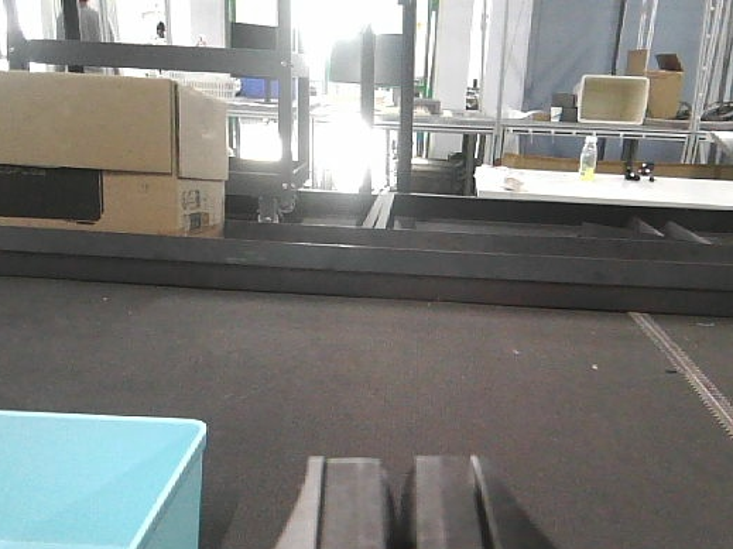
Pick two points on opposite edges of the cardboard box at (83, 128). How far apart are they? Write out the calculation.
Real size ~ 21.3 cm
Opposite edges: (78, 227), (87, 75)
Size in the image = sqrt((87 - 78)**2 + (227 - 75)**2) = 152 px
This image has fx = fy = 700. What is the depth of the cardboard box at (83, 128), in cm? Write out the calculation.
Distance = focal length * real size / size in the image = 700 * 21.3 / 152 = 98.1 cm
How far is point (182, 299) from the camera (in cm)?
98.0
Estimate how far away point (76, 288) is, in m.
0.995
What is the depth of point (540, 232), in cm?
178.5
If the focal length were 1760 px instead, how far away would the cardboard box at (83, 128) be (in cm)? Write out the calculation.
Distance = focal length * real size / size in the image = 1760 * 21.3 / 152 = 246.6 cm
